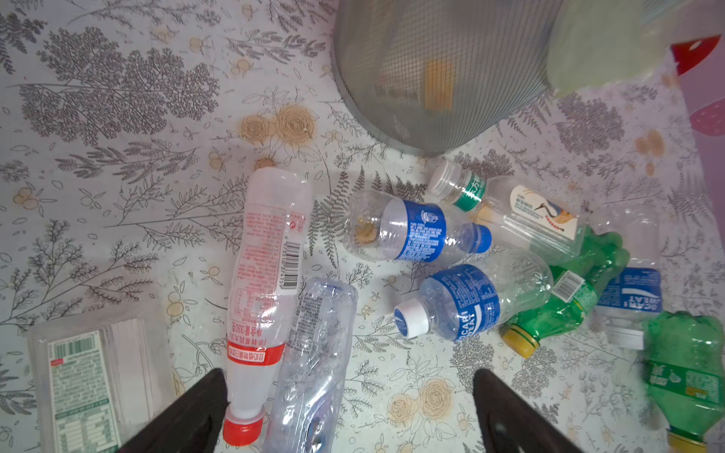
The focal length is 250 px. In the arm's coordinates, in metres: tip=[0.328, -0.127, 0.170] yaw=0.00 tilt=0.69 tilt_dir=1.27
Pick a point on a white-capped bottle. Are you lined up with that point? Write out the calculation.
White-capped bottle: pixel (469, 298)
Where the gripper would land if it went straight down: (311, 330)
Gap right in the image ≈ 0.136 m
Gap up in the image ≈ 0.025 m
Image right, in the arm's axes = (cos(yaw), sin(yaw)) = (cos(0.00), sin(0.00)) = (1.000, 0.000)
Image up, in the arm's axes = (-sin(yaw), cos(yaw)) = (0.000, 1.000)
Move = gap right × image right + gap up × image up = 0.136 × (1.000, 0.000) + 0.025 × (0.000, 1.000) = (0.136, 0.025) m
Goal = tip + move = (0.328, -0.127) + (0.136, 0.025) = (0.464, -0.102) m
Length of the move = √(0.136² + 0.025²) = 0.138 m
Lined up (within 0.02 m)? 0.138 ≥ 0.02, so no
